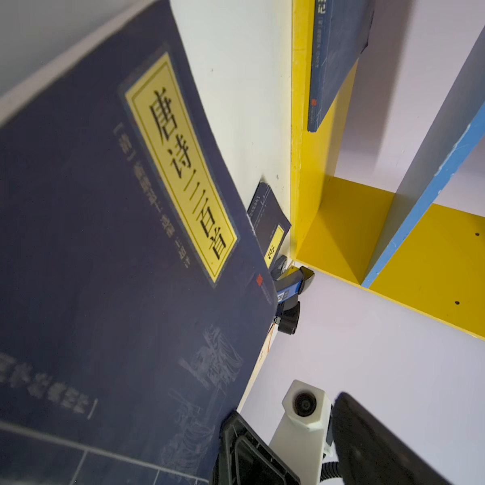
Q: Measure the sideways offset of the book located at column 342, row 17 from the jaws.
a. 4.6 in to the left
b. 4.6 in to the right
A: b
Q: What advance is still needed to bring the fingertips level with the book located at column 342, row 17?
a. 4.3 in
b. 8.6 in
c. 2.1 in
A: b
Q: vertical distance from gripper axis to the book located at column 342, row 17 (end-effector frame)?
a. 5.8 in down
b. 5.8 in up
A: b
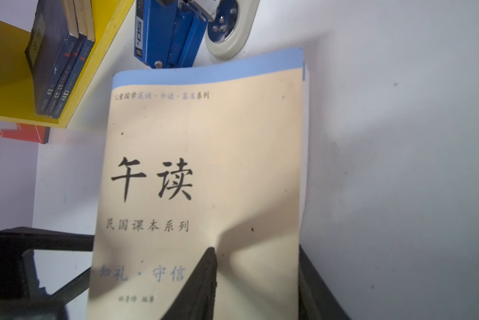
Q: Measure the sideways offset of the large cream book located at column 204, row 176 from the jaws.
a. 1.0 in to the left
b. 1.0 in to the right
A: a
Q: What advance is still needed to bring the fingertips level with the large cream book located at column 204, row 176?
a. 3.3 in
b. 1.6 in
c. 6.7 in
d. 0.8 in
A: d
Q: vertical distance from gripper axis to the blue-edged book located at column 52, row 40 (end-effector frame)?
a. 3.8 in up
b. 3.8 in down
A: a
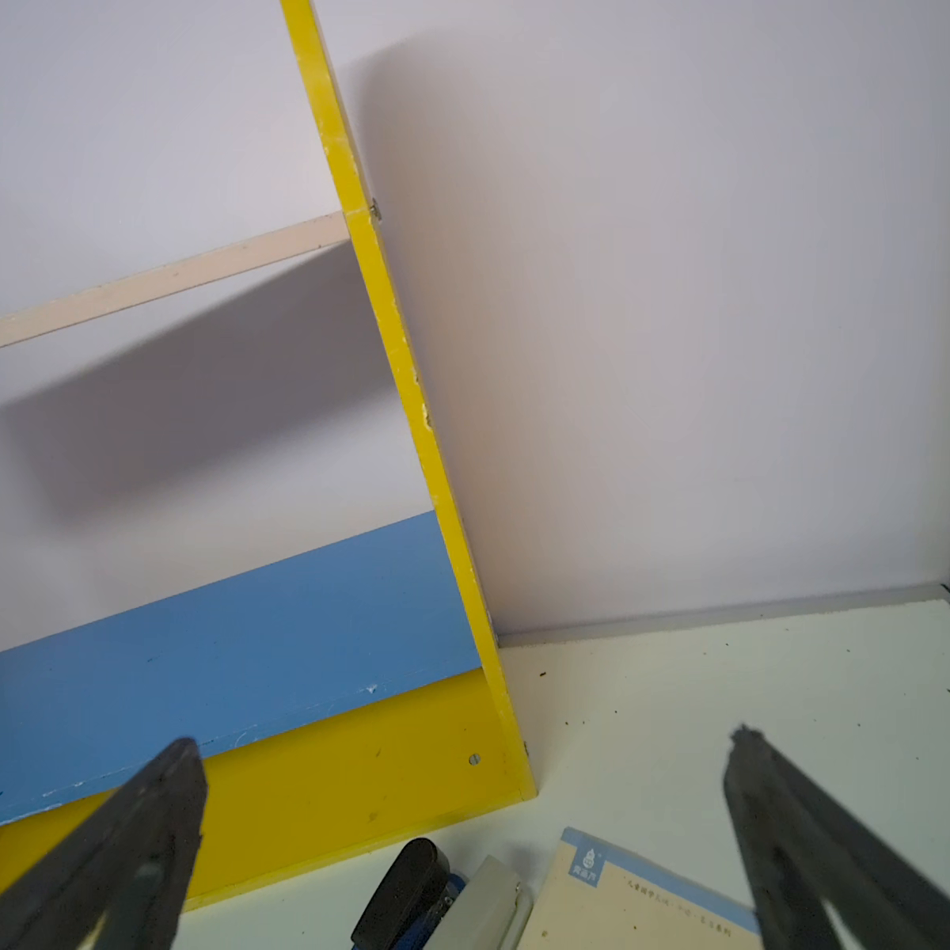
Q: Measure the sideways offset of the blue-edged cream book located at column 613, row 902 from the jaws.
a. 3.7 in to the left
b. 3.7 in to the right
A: b
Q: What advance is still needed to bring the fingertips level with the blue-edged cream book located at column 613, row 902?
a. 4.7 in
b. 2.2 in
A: a
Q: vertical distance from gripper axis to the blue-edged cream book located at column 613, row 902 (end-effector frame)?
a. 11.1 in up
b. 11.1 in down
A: b
